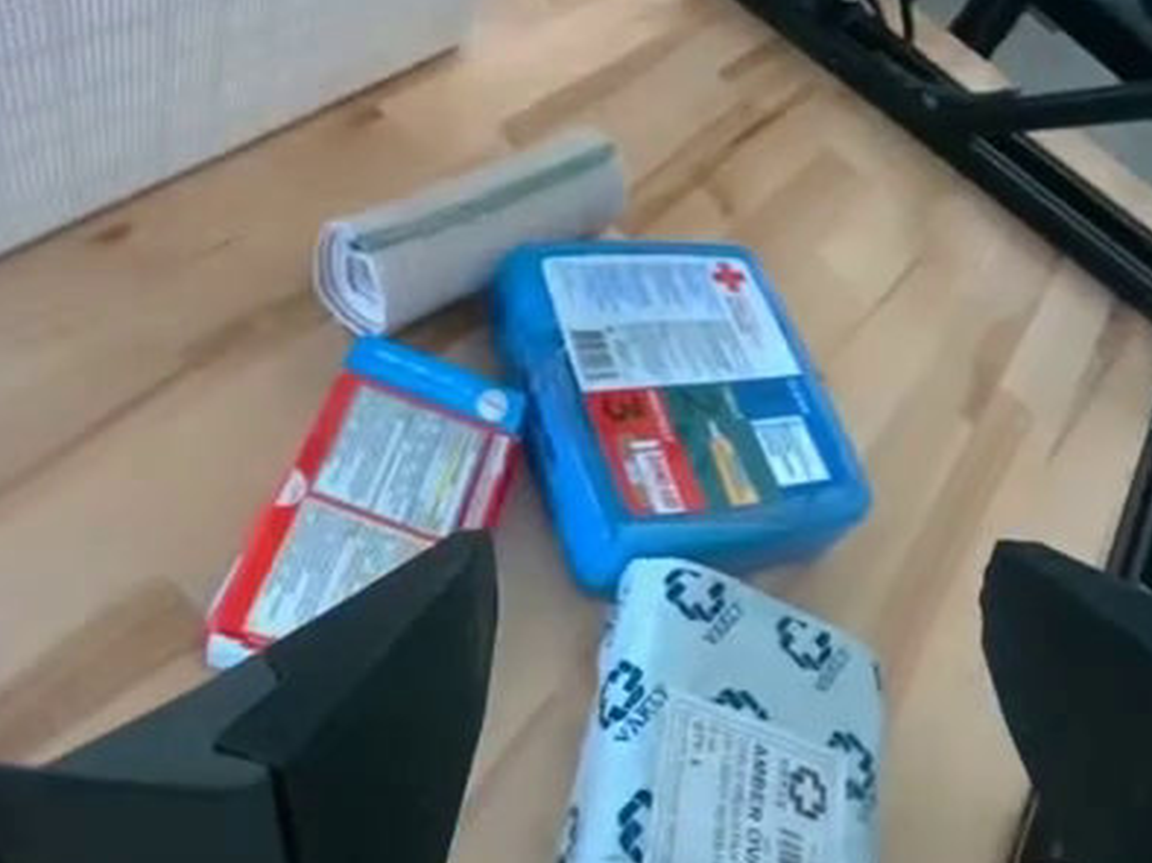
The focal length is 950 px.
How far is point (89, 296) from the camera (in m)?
0.378
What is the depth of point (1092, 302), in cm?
67.7
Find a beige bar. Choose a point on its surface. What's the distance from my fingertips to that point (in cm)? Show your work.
Where the fingertips would meet: pixel (742, 573), depth ≈ 11.0 cm
Beige bar: pixel (463, 229), depth ≈ 41.0 cm
Forward = object depth − fingertip depth = 41.0 − 11.0 = 30.0 cm
Right of the fingertips ≈ -9.3 cm
Down from the fingertips ≈ -9.6 cm
Total distance = √(forward² + right² + down²) = √(30.0² + (-9.3)² + (-9.6)²) = 32.8 cm
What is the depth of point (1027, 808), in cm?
41.5
